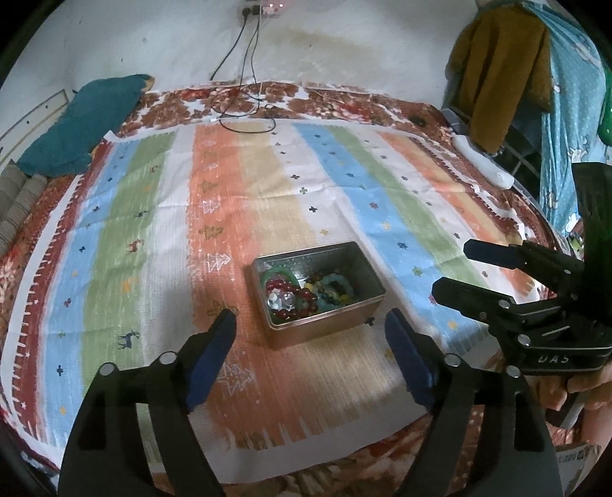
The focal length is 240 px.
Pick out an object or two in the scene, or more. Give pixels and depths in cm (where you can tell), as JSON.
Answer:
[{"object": "green bangle", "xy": [281, 271]}, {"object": "open metal tin", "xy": [325, 329], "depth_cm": 26.9}, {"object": "teal bead bracelet", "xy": [334, 284]}, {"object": "red bead bracelet", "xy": [306, 295]}, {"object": "teal cloth", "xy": [77, 126]}, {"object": "striped cloth", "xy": [152, 229], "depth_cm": 33.4}]

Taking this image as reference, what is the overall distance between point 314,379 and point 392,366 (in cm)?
10.2

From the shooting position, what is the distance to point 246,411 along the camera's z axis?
20.2 centimetres

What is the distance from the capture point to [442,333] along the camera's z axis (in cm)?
30.5

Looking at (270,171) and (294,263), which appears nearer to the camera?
(294,263)

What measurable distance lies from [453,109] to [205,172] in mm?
1457

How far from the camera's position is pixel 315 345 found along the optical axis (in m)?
0.274

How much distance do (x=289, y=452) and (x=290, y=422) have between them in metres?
0.036

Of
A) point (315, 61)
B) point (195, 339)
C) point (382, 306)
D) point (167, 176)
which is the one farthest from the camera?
point (315, 61)

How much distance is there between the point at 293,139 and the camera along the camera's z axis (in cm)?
62.6

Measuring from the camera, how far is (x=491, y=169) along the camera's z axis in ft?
2.609

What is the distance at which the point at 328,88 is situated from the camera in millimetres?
926

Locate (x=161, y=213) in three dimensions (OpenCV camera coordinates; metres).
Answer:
(-0.266, -0.069, 0.359)

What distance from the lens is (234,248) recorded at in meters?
0.344

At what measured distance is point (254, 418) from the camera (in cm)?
19.8

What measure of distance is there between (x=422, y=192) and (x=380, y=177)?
5.10 inches

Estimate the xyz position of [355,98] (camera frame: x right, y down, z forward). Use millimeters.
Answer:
(218, -733, 935)

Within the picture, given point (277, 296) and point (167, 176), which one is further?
point (167, 176)
